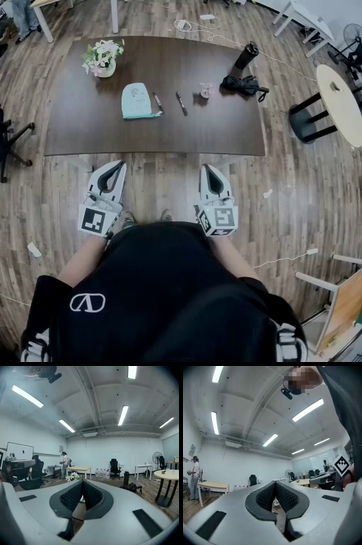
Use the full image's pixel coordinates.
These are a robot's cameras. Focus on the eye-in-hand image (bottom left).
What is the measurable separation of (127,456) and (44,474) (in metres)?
4.892

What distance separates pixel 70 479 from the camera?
721 mm

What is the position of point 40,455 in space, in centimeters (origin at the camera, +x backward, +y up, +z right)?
(-221.0, 1.7, -270.9)

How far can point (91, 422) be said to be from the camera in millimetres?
3142

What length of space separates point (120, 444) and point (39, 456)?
199.27 inches

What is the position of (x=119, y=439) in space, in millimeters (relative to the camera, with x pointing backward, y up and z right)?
(-3427, 1128, 2151)

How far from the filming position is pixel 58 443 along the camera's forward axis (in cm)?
348.1

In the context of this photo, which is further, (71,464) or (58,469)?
(71,464)

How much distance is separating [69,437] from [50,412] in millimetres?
2736

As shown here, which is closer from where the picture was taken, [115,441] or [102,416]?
[102,416]

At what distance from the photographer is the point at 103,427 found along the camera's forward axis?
3.251m

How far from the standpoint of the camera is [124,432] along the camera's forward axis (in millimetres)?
2971

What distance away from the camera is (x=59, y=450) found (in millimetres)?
3594

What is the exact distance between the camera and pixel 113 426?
124.51 inches

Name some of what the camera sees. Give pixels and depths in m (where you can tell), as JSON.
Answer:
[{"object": "person", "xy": [64, 464], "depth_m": 2.727}, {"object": "pouch", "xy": [81, 499]}]

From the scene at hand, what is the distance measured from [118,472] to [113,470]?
32.2cm

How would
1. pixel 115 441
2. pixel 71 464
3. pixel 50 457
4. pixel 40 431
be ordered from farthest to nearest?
pixel 71 464 > pixel 115 441 > pixel 50 457 > pixel 40 431

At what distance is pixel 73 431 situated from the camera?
2939 millimetres
